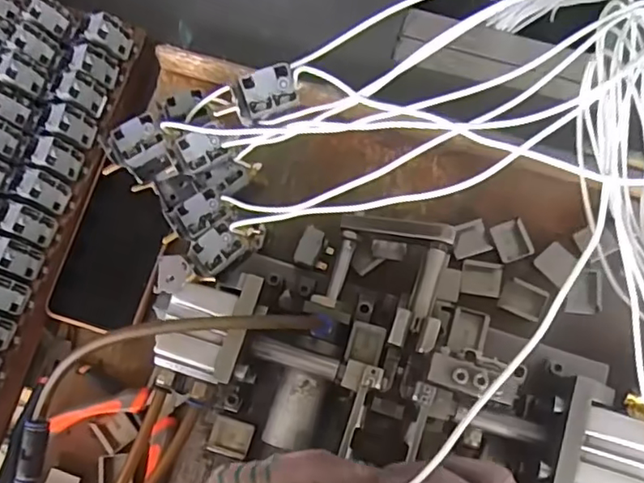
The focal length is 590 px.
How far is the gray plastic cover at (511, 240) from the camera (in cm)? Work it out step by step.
Edge pixels: (503, 221), (519, 259)
Actual span ~ 3.3 cm
Span in the image = sqrt((519 - 503)**2 + (259 - 221)**2) = 41 px
Distance from the camera = focal length * actual span / span in the image = 590 * 3.3 / 41 = 47.5 cm
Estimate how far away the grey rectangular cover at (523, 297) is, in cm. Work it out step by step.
Edge pixels: (501, 289), (546, 309)
Actual span ~ 3.8 cm
Span in the image = sqrt((546 - 501)**2 + (309 - 289)**2) = 49 px
Distance from the camera = focal length * actual span / span in the image = 590 * 3.8 / 49 = 45.8 cm
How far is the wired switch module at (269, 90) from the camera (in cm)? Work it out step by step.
Edge pixels: (236, 105), (296, 81)
Actual span ~ 3.7 cm
Span in the image = sqrt((296 - 236)**2 + (105 - 81)**2) = 65 px
Distance from the camera = focal length * actual span / span in the image = 590 * 3.7 / 65 = 33.6 cm
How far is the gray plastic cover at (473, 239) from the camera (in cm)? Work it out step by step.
Edge pixels: (453, 254), (490, 242)
Actual span ~ 3.1 cm
Span in the image = sqrt((490 - 453)**2 + (254 - 242)**2) = 39 px
Distance from the camera = focal length * actual span / span in the image = 590 * 3.1 / 39 = 46.9 cm
